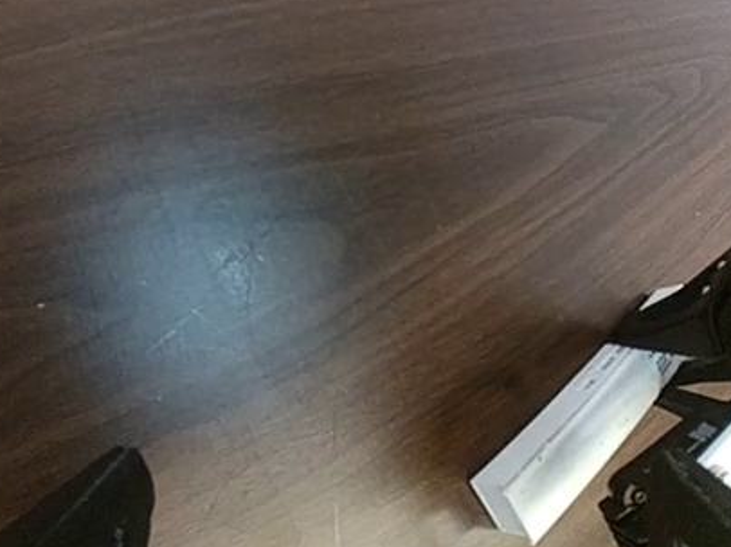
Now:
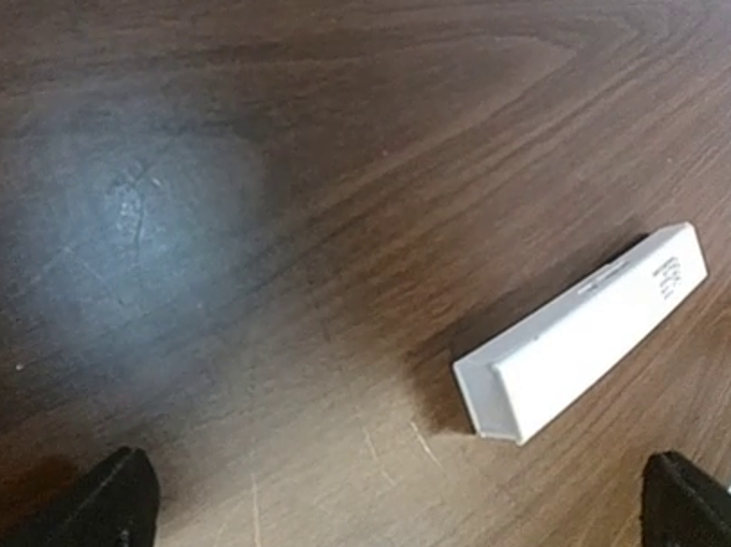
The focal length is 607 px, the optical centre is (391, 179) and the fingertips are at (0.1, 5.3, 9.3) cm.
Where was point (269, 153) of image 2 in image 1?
[346, 233]
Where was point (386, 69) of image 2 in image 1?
[438, 158]
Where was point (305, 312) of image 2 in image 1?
[377, 354]
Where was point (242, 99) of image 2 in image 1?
[324, 191]
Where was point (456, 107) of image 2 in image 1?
[499, 184]
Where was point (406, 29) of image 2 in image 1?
[454, 122]
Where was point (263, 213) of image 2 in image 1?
[343, 280]
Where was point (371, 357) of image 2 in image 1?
[429, 389]
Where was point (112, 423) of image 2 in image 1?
[229, 439]
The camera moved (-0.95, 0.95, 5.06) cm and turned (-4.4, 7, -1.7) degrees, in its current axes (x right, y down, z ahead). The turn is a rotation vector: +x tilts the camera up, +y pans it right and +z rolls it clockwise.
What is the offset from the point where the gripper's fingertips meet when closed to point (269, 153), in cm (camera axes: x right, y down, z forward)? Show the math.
In image 1: (346, 233)
Lens distortion: small
Corrected for the turn = (346, 233) rotated by (4.4, -7, 1.7) degrees = (270, 184)
Shift in y = 184 − 153 = 31 px
Pixels from centre = 184 − 179 = 5 px
Depth = (focal length × move down − pixels from centre × move ahead) ÷ shift = (607 × 0.95 − 5 × 5.06) ÷ 31 = (576.65 − 25.3) ÷ 31 = 551.35 ÷ 31 = 17.8 cm
Right of the camera = (x − centre x) × depth ÷ focal length = (269 − 391) × 17.8 ÷ 607 = -3.6 cm
Down from the camera = (y − centre y) × depth ÷ focal length = (153 − 179) × 17.8 ÷ 607 = -0.8 cm
From the fingertips = (right, down, depth) − fingertips = (-3.6, -0.8, 17.8) − (0.1, 5.3, 9.3) = (-3.7, -6.1, 8.5) cm
If I closed now, would that point be between the fingertips? no
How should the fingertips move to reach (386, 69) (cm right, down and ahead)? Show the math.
In image 1: (438, 158)
Lens distortion: small
Corrected for the turn = (438, 158) rotated by (4.4, -7, 1.7) degrees = (365, 111)
Shift in y = 111 − 69 = 42 px
Pixels from centre = 111 − 179 = -68 px
Depth = (focal length × move down − pixels from centre × move ahead) ÷ shift = (607 × 0.95 − (-68) × 5.06) ÷ 42 = (576.65 − (-344.08)) ÷ 42 = 920.73 ÷ 42 = 21.9 cm
Right of the camera = (x − centre x) × depth ÷ focal length = (386 − 391) × 21.9 ÷ 607 = -0.2 cm
Down from the camera = (y − centre y) × depth ÷ focal length = (69 − 179) × 21.9 ÷ 607 = -4.0 cm
From the fingertips = (right, down, depth) − fingertips = (-0.2, -4.0, 21.9) − (0.1, 5.3, 9.3) = (-0.3, -9.3, 12.6) cm
If I closed now, would that point be between the fingertips? no
